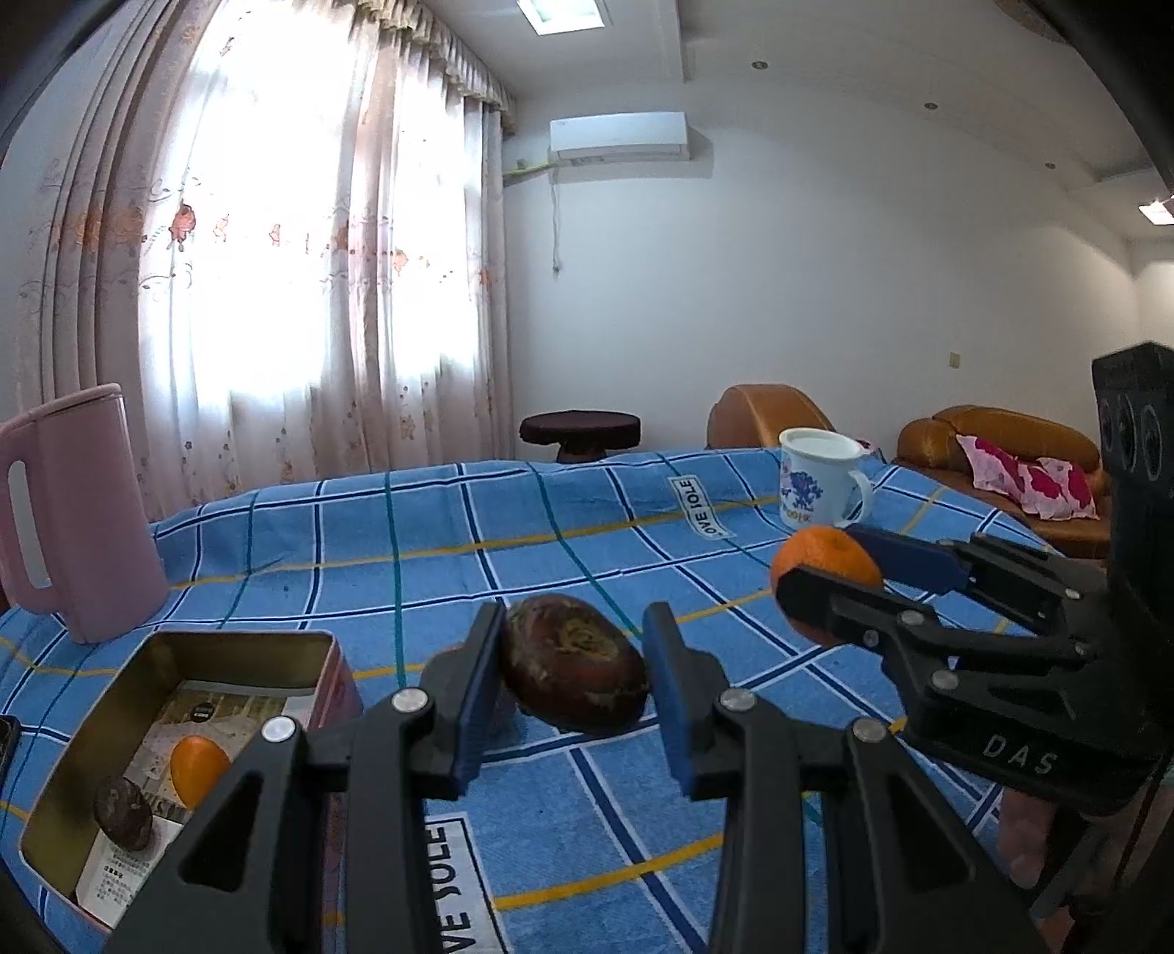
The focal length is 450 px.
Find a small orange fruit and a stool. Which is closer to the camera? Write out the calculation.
Small orange fruit: pixel (821, 548), depth ≈ 13.4 cm
Stool: pixel (585, 435), depth ≈ 209.3 cm
Compare the depths: 13.4 < 209.3
Closer: small orange fruit
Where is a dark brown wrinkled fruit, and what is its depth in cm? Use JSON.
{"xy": [572, 671], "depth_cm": 9.8}
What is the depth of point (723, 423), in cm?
176.6
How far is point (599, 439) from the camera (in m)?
2.115
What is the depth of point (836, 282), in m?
2.073
